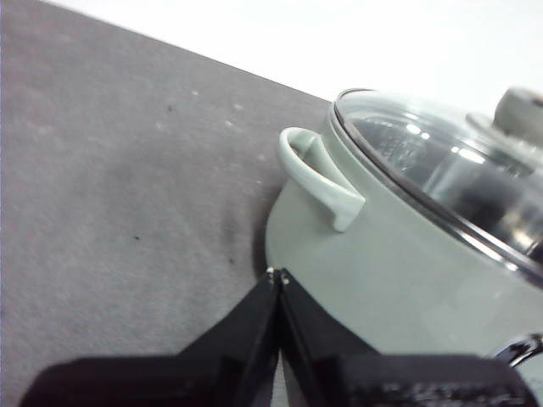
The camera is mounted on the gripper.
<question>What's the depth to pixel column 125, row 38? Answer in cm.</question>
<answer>61 centimeters</answer>
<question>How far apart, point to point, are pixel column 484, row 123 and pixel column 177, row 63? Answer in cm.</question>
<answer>50 centimeters</answer>
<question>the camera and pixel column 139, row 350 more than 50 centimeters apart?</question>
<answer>no</answer>
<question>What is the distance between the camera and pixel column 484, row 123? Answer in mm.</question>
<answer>249 millimeters</answer>
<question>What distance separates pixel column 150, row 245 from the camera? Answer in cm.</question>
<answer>29 centimeters</answer>
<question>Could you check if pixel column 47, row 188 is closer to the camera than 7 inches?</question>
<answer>no</answer>
